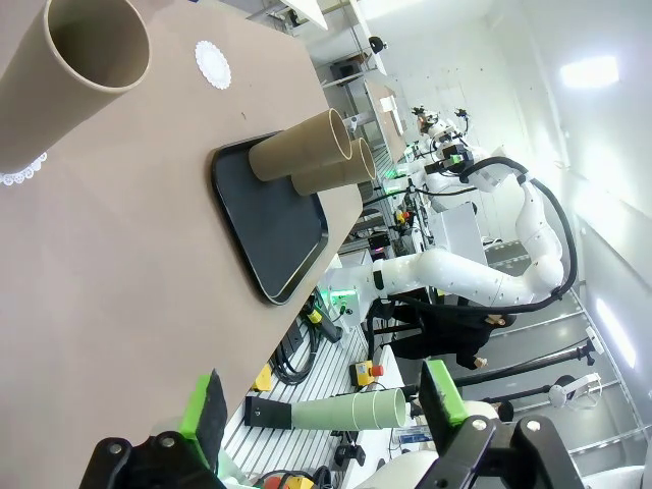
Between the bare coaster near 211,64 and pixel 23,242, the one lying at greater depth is the bare coaster near 211,64.
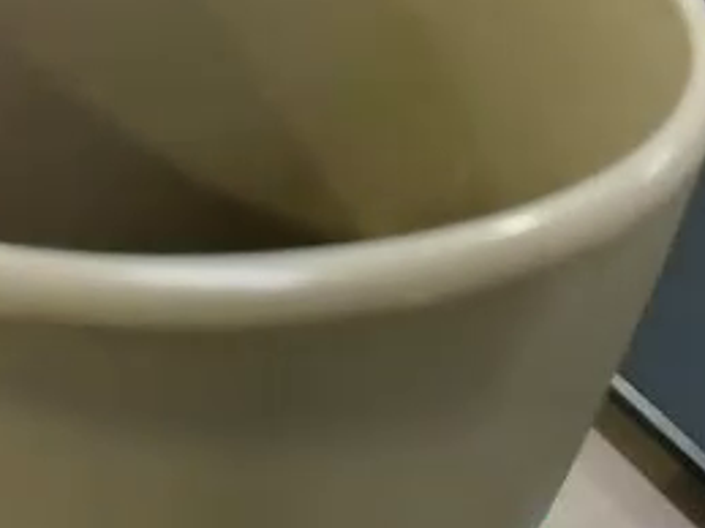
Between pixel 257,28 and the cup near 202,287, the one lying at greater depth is pixel 257,28.
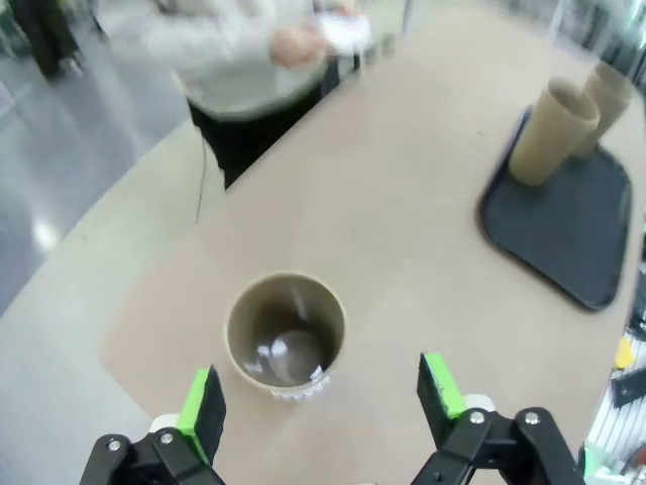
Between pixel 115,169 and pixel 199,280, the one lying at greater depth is pixel 115,169.
